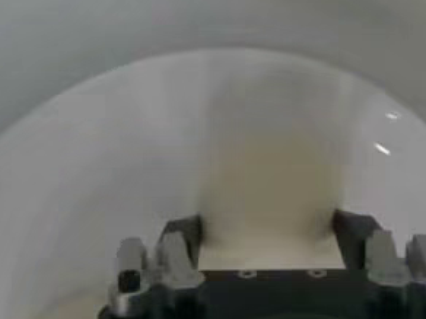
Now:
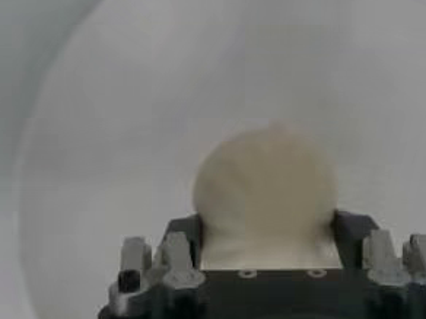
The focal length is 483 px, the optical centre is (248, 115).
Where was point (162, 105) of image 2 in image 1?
[64, 258]
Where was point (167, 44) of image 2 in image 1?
[71, 187]
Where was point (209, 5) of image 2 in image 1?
[124, 139]
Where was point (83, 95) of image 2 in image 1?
out of view
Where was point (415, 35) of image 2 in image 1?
[374, 168]
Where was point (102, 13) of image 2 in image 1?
out of view
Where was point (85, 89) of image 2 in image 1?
out of view
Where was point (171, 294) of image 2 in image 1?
on the gripper
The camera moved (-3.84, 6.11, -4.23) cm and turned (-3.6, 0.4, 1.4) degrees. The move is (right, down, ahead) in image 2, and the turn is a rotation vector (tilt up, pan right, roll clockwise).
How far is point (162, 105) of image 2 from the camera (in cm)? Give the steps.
Same point in image 1: (64, 258)
Lens distortion: small
Corrected for the turn = (64, 258) rotated by (3.6, -0.4, -1.4) degrees = (66, 230)
Disparity in y = 230 - 105 = 125 px
Pixels from centre = 230 - 115 = 115 px
Depth = (focal length * move down - pixels from centre * move ahead) / disparity = (483 * 6.11 - 115 * (-4.23)) / 125 = (2951.13 - (-486.45)) / 125 = 3437.58 / 125 = 27.5 cm
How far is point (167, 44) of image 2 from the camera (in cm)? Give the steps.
Same point in image 1: (71, 187)
Lens distortion: small
Corrected for the turn = (71, 187) rotated by (3.6, -0.4, -1.4) degrees = (70, 161)
Disparity in y = 161 - 44 = 117 px
Pixels from centre = 161 - 115 = 46 px
Depth = (focal length * move down - pixels from centre * move ahead) / disparity = (483 * 6.11 - 46 * (-4.23)) / 117 = (2951.13 - (-194.58)) / 117 = 3145.71 / 117 = 26.9 cm
